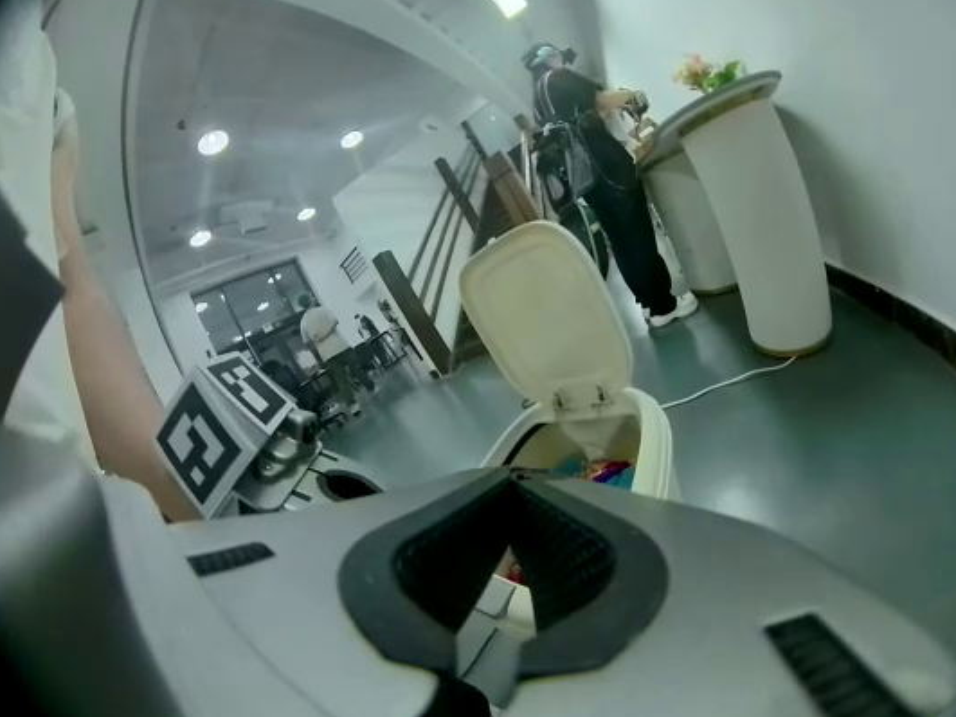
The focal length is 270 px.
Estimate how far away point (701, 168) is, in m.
0.66
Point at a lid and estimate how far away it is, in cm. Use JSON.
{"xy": [535, 298], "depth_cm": 33.6}
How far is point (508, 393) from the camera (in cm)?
173.0
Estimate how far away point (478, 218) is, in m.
4.58
